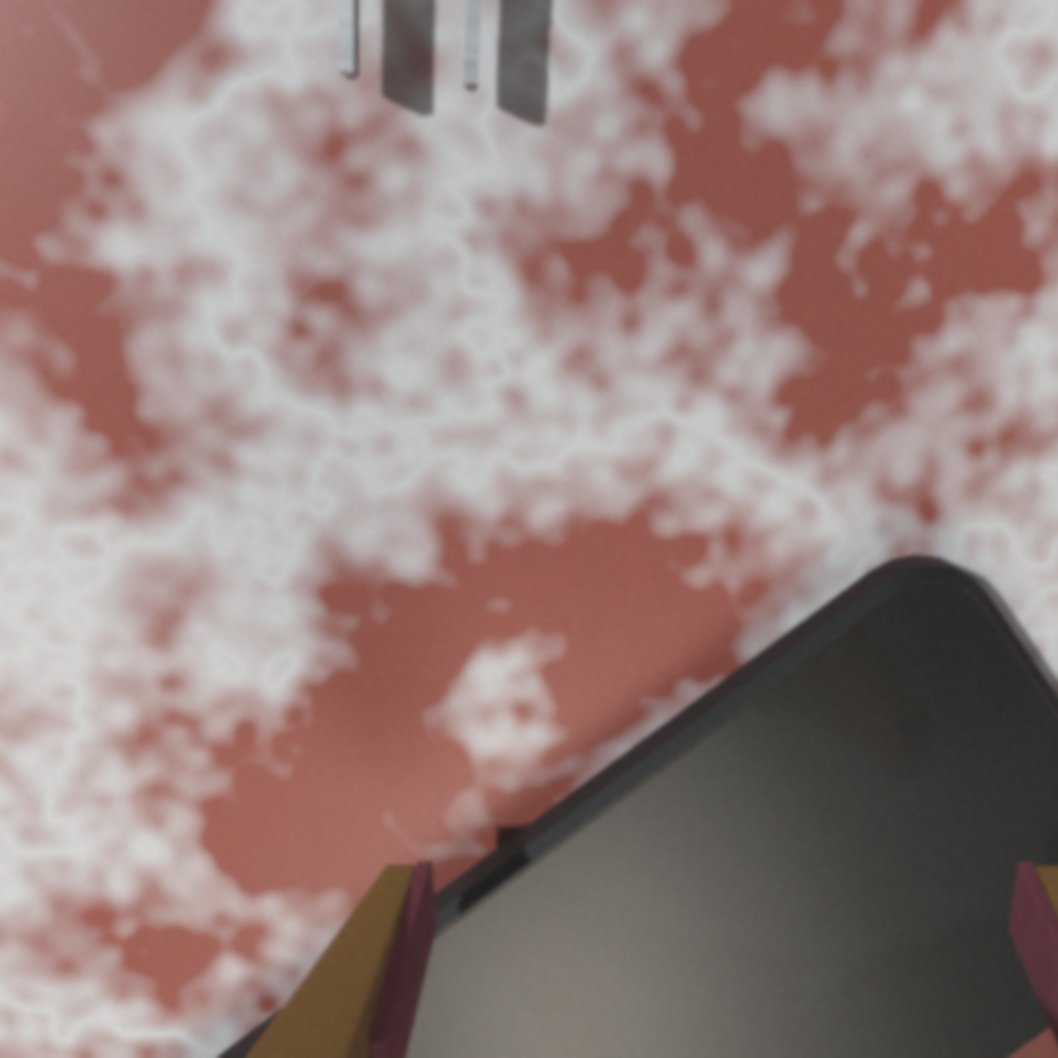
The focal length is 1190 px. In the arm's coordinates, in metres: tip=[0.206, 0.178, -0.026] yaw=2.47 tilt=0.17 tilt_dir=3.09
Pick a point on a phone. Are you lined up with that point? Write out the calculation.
Phone: pixel (801, 858)
Where the gripper would land: (701, 829)
Gap right in the picture ≈ 0.014 m
Gap up in the picture ≈ -0.004 m
Picture right, in the arm's axes = (cos(yaw), sin(yaw)) = (cos(2.47), sin(2.47)) = (-0.783, 0.622)
Picture up, in the arm's axes = (-sin(yaw), cos(yaw)) = (-0.622, -0.783)
Move = gap right · picture right + gap up · picture up = 0.014 · (-0.783, 0.622) + (-0.004) · (-0.622, -0.783) = (-0.008, 0.012) m
New position = tip + move = (0.206, 0.178) + (-0.008, 0.012) = (0.198, 0.190) m
Length of the move = √((-0.008)² + 0.012²) = 0.014 m
Lined up (within 0.02 m)? 0.014 < 0.02, so yes
